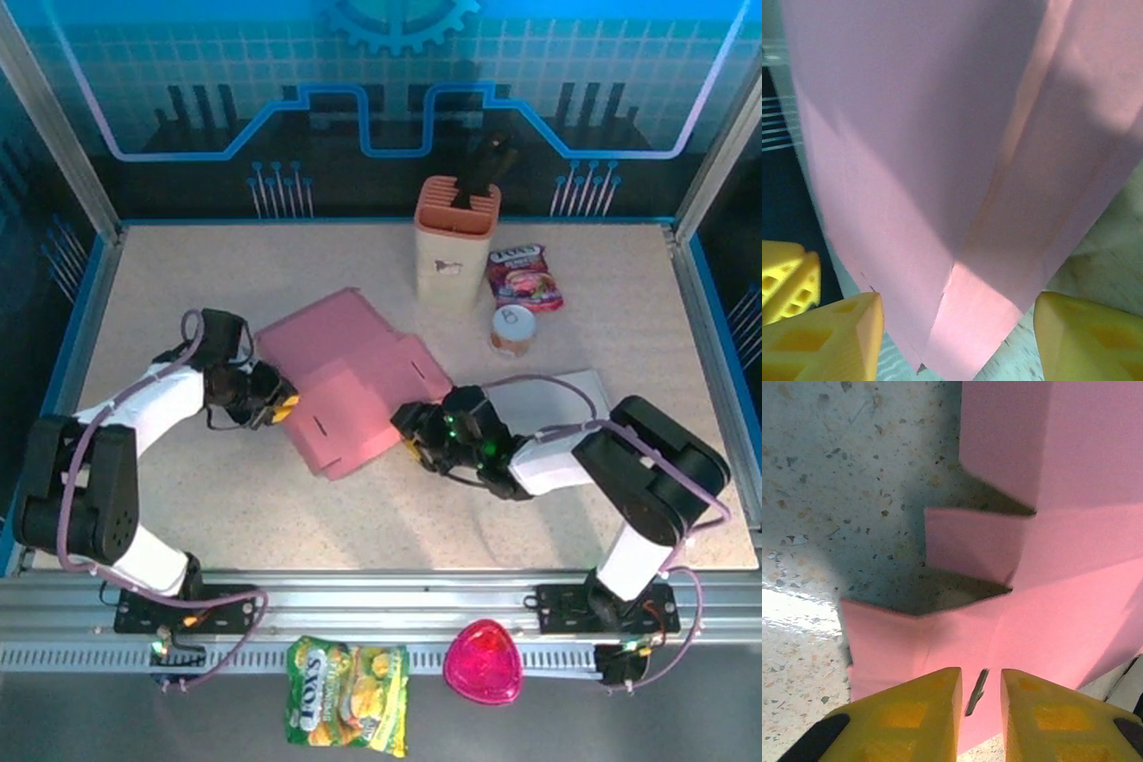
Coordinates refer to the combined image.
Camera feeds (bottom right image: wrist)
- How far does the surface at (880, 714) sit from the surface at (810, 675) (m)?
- 0.07 m.
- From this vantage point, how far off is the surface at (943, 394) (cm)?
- 10 cm.
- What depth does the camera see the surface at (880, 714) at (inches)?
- 3 in.
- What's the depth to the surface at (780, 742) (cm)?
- 14 cm.
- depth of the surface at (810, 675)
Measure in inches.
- 5 in.
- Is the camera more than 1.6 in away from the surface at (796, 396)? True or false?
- True.
